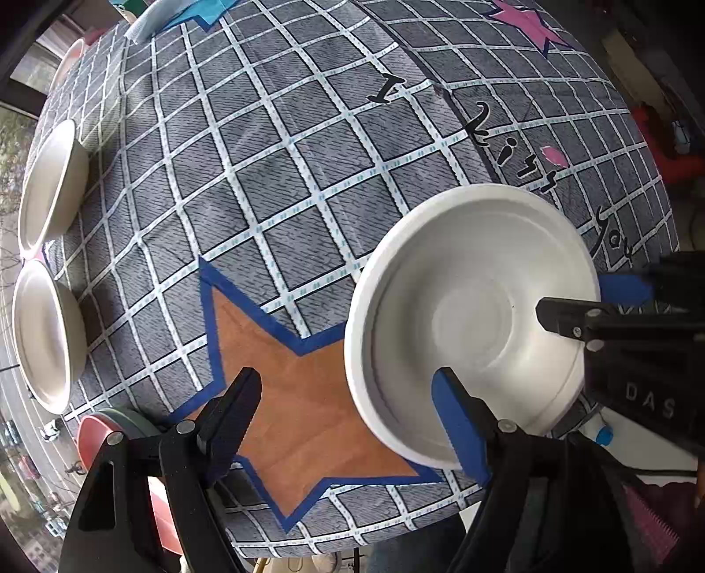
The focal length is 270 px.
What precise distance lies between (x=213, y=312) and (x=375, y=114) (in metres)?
0.15

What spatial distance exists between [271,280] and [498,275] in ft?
0.40

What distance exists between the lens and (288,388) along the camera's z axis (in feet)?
0.47

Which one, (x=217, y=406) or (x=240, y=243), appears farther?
(x=240, y=243)

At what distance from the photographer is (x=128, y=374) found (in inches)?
5.67

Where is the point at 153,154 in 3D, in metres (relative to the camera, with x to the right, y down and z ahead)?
(-0.135, -0.102, 0.133)

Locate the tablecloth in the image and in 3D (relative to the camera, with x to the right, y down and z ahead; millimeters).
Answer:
[282,184], at (-35, -63, 135)

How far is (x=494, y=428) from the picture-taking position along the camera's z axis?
0.07 metres

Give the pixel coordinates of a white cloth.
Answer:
(150, 26)

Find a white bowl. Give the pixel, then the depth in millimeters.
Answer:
[476, 308], 133 millimeters

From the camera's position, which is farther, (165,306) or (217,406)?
(165,306)

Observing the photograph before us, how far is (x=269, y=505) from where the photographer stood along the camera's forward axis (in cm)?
14.9

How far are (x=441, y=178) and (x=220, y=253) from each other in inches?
5.11

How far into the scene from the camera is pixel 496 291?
0.13 metres

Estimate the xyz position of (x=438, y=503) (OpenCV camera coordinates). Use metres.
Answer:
(0.066, 0.147, 0.148)

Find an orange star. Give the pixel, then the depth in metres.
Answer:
[299, 396], 0.142 metres

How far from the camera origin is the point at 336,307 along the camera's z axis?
141 mm

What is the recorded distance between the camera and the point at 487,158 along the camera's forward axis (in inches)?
5.25

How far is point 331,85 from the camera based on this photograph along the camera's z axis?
0.13 metres

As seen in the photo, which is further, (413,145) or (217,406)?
(413,145)

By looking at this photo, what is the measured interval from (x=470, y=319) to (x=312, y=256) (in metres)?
0.09
